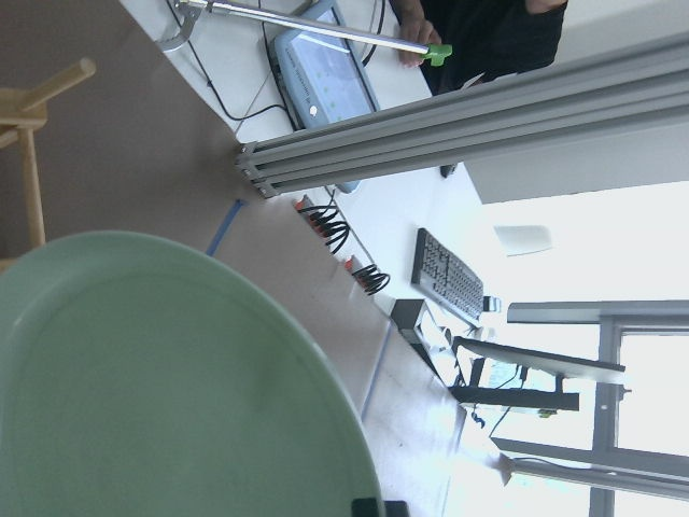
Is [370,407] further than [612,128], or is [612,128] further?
[370,407]

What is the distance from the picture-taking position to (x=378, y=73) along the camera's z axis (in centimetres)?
109.0

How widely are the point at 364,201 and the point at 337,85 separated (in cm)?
23.4

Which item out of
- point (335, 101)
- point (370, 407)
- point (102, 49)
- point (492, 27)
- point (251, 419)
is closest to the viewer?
point (251, 419)

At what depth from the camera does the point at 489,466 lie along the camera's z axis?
1.290m

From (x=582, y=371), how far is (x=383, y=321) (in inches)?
16.71

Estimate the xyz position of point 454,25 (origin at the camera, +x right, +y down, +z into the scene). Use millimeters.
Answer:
(310, -667, 1414)

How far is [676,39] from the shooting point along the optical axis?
35.0cm

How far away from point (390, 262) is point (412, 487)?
0.456 meters

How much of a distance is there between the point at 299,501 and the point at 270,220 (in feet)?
1.609

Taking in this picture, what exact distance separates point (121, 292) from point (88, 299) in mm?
14

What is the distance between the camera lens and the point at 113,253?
0.638 feet

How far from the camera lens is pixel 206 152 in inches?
22.29

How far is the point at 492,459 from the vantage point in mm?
1317

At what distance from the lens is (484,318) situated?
1.582 metres

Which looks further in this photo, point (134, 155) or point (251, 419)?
point (134, 155)

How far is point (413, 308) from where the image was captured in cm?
108.5

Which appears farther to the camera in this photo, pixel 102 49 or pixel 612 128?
pixel 102 49

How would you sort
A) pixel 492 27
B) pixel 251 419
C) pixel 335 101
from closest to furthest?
pixel 251 419 < pixel 335 101 < pixel 492 27

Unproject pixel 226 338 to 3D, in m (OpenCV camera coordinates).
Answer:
(-0.046, 0.030, 0.195)

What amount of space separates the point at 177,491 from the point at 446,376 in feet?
3.517

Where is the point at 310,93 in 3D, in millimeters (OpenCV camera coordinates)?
(-59, -287, 855)

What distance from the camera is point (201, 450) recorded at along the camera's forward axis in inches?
7.63
